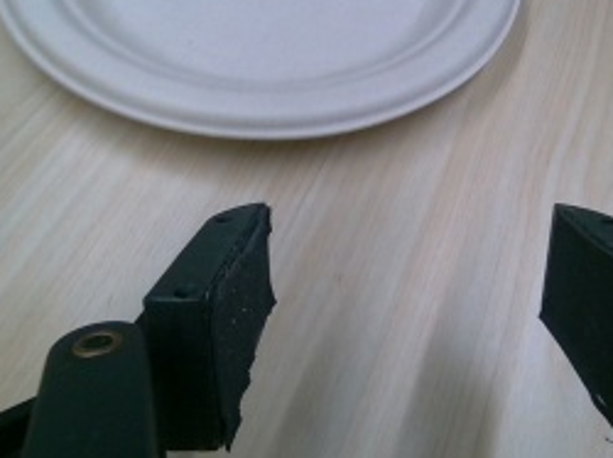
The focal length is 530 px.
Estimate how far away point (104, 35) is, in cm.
16.0
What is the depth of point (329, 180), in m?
0.150
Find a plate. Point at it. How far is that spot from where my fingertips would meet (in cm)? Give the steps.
Where the fingertips would meet: pixel (410, 253), depth ≈ 11.4 cm
Plate: pixel (256, 18), depth ≈ 17.6 cm
Ahead = object depth - fingertip depth = 17.6 - 11.4 = 6.2 cm
Right of the fingertips ≈ -4.6 cm
Down from the fingertips ≈ -7.4 cm
Total distance = √(ahead² + right² + down²) = √(6.2² + (-4.6)² + (-7.4)²) = 10.7 cm
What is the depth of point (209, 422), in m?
0.070
